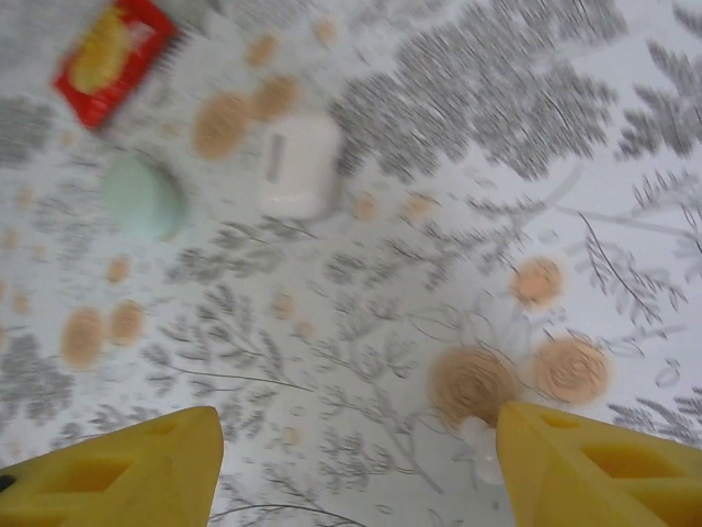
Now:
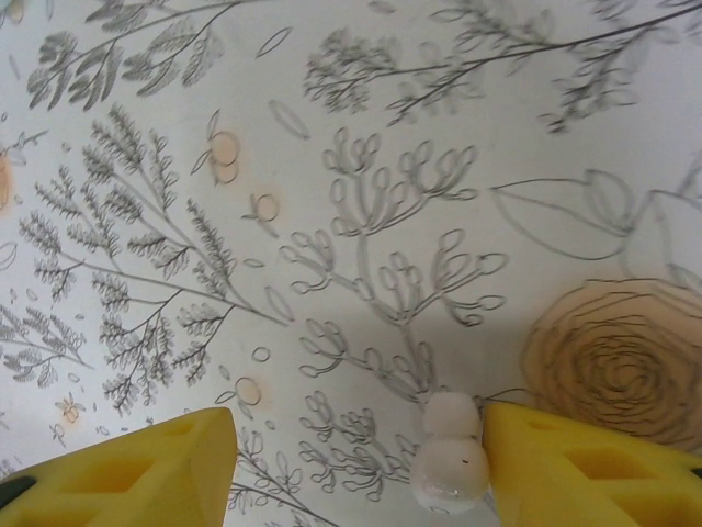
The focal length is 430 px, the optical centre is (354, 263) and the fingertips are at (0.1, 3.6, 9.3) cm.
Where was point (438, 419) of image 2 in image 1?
[394, 431]
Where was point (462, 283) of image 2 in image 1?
[399, 358]
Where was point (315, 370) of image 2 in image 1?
[328, 415]
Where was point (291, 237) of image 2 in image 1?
[317, 344]
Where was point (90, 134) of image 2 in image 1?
[205, 297]
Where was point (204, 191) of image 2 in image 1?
[270, 324]
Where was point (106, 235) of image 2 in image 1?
[204, 352]
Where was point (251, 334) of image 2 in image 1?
[292, 400]
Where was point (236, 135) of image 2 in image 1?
[290, 296]
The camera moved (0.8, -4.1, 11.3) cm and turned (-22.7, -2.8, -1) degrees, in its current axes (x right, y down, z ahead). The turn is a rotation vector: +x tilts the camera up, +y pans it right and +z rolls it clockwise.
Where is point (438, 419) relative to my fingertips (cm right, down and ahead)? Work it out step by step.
Same point in image 1: (394, 431)
Lens distortion: small
With the camera's turn undone = (394, 431) rotated by (22.7, 2.8, 1) degrees = (411, 254)
Shift in y = 254 - 419 = -165 px
Pixels from centre = 254 - 263 = -9 px
Depth = (focal length * move down - pixels from centre * move ahead) / shift = (430 * (-4.1) - (-9) * 11.3) / (-165) = (-1763 - (-101.7)) / (-165) = -1661.3 / (-165) = 10.1 cm
Right of the camera = (x - centre x) * depth / focal length = (438 - 354) * 10.1 / 430 = 2.0 cm
Down from the camera = (y - centre y) * depth / focal length = (419 - 263) * 10.1 / 430 = 3.7 cm
Offset = (right, down, depth) - fingertips = (2.0, 3.7, 10.1) - (0.1, 3.6, 9.3) = (1.9, 0.1, 0.8) cm
Between the fingers? maybe
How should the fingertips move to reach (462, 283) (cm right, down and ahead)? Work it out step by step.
Same point in image 1: (399, 358)
Lens distortion: small
With the camera's turn undone = (399, 358) rotated by (22.7, 2.8, 1) degrees = (420, 186)
Shift in y = 186 - 283 = -97 px
Pixels from centre = 186 - 263 = -77 px
Depth = (focal length * move down - pixels from centre * move ahead) / shift = (430 * (-4.1) - (-77) * 11.3) / (-97) = (-1763 - (-870.1)) / (-97) = -892.9 / (-97) = 9.2 cm
Right of the camera = (x - centre x) * depth / focal length = (462 - 354) * 9.2 / 430 = 2.3 cm
Down from the camera = (y - centre y) * depth / focal length = (283 - 263) * 9.2 / 430 = 0.4 cm
Offset = (right, down, depth) - fingertips = (2.3, 0.4, 9.2) - (0.1, 3.6, 9.3) = (2.2, -3.2, -0.1) cm
Between the fingers? no
